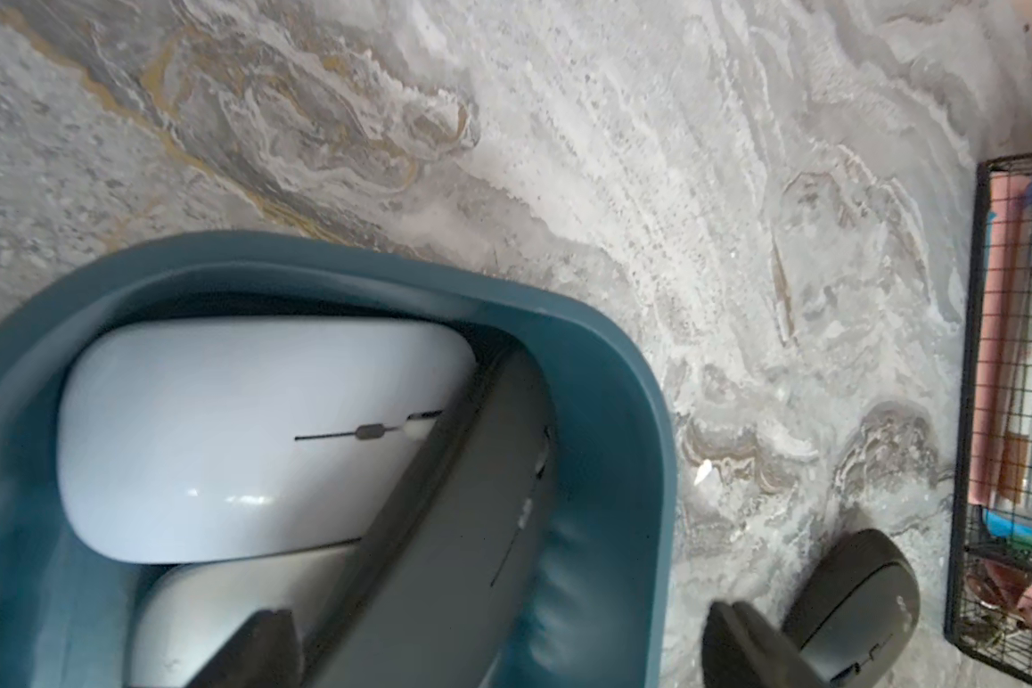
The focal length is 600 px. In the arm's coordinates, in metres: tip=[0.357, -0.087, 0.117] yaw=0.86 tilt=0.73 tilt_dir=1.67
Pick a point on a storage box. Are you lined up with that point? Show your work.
Storage box: at (625, 446)
Spot straight below the gripper: (382, 523)
Error right in the picture ≈ 0.074 m
Error up in the picture ≈ 0.009 m
Picture right, in the arm's axes = (cos(yaw), sin(yaw)) = (cos(0.86), sin(0.86)) = (0.652, 0.758)
Picture up, in the arm's axes = (-sin(yaw), cos(yaw)) = (-0.758, 0.652)
Move = error right × picture right + error up × picture up = 0.074 × (0.652, 0.758) + 0.009 × (-0.758, 0.652) = (0.041, 0.062) m
Goal = tip + move = (0.357, -0.087) + (0.041, 0.062) = (0.398, -0.025) m
Length of the move = √(0.041² + 0.062²) = 0.074 m
Lined up (within 0.02 m)? 0.074 ≥ 0.02, so no
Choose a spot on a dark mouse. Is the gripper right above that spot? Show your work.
Dark mouse: at (446, 552)
Spot straight below the gripper: (382, 523)
Error right in the picture ≈ 0.014 m
Error up in the picture ≈ -0.007 m
Picture right, in the arm's axes = (cos(yaw), sin(yaw)) = (cos(0.86), sin(0.86)) = (0.652, 0.758)
Picture up, in the arm's axes = (-sin(yaw), cos(yaw)) = (-0.758, 0.652)
Move = error right × picture right + error up × picture up = 0.014 × (0.652, 0.758) + (-0.007) × (-0.758, 0.652) = (0.014, 0.006) m
Goal = tip + move = (0.357, -0.087) + (0.014, 0.006) = (0.371, -0.081) m
Length of the move = √(0.014² + 0.006²) = 0.015 m
Lined up (within 0.02 m)? 0.015 < 0.02, so yes
